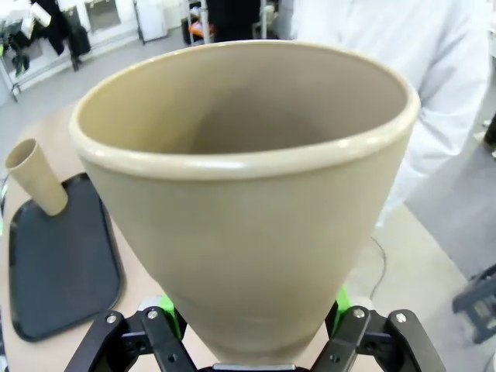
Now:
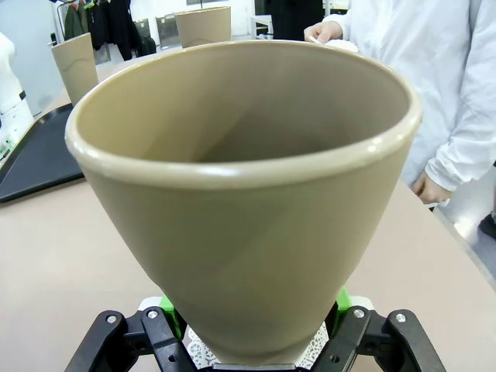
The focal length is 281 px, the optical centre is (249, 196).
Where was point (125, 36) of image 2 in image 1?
[55, 28]
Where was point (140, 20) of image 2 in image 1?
[68, 8]
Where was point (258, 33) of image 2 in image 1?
[191, 8]
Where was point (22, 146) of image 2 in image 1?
[11, 259]
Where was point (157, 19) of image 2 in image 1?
[86, 5]
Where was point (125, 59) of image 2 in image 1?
[58, 51]
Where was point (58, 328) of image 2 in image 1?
out of view
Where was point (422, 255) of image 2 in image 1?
hidden
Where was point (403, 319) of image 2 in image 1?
on the gripper
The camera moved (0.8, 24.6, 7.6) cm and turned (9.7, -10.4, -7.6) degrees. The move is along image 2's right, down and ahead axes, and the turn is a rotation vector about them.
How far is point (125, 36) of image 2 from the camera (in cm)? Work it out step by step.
In image 1: (55, 28)
Lens distortion: too large to triangulate
Estimated depth ≈ 303.3 cm
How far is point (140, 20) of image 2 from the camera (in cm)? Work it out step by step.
In image 1: (68, 8)
Lens distortion: too large to triangulate
Estimated depth ≈ 320.3 cm
